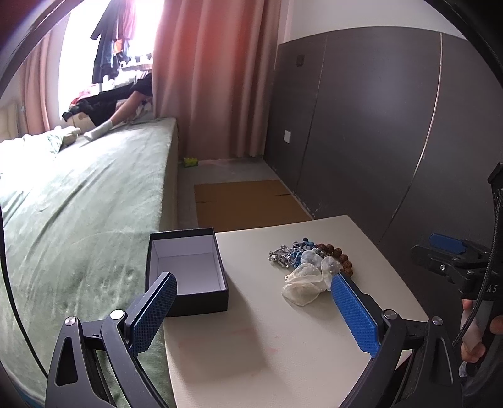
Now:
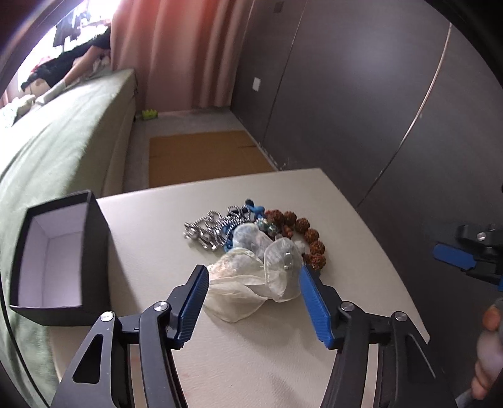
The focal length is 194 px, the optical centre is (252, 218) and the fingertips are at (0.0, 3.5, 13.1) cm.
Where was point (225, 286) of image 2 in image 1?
[300, 282]
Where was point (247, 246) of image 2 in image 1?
[309, 262]
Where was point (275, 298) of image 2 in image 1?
[326, 289]
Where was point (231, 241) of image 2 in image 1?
[299, 260]
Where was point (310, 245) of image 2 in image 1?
[342, 263]
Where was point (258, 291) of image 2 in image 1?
[318, 285]
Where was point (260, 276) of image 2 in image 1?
[319, 276]
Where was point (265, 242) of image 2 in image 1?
[319, 259]
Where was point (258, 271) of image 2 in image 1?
[317, 274]
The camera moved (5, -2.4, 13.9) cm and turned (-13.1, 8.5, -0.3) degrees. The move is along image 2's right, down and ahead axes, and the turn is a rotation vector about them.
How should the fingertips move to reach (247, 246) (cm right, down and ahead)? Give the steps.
In image 1: (309, 262)
Lens distortion: too large to triangulate
Depth ≈ 16.7 cm
Right of the camera = (x - centre x) · depth / focal length = (247 - 252) · 16.7 / 194 = -0.4 cm
Down from the camera = (y - centre y) · depth / focal length = (246 - 218) · 16.7 / 194 = 2.4 cm
Offset = (right, down, depth) - fingertips = (-0.4, 2.4, 16.7) - (0.0, 3.5, 13.1) = (-0.4, -1.1, 3.6) cm
Would the fingertips close on that exact spot? no
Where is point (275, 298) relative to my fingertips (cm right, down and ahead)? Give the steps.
In image 1: (326, 289)
Lens distortion: too large to triangulate
Depth ≈ 15.3 cm
Right of the camera ≈ 1.9 cm
Down from the camera ≈ 6.8 cm
Offset = (right, down, depth) - fingertips = (1.9, 6.8, 15.3) - (0.0, 3.5, 13.1) = (1.9, 3.3, 2.2) cm
Would the fingertips close on that exact spot? no
